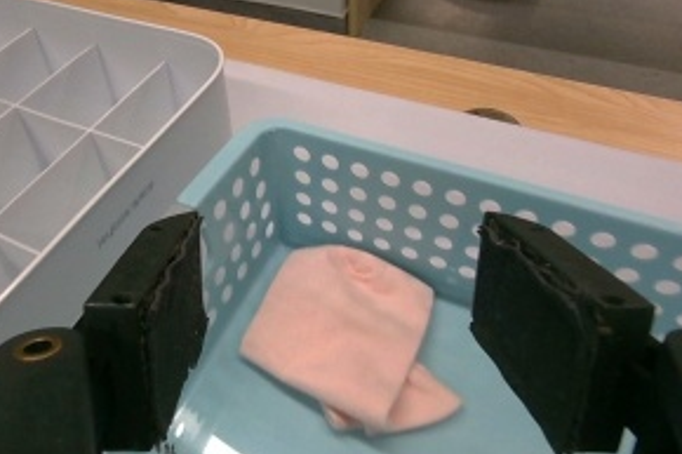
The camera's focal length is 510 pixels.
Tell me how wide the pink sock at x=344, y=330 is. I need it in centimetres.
10.1 cm
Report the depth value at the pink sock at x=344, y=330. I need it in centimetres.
24.2 cm
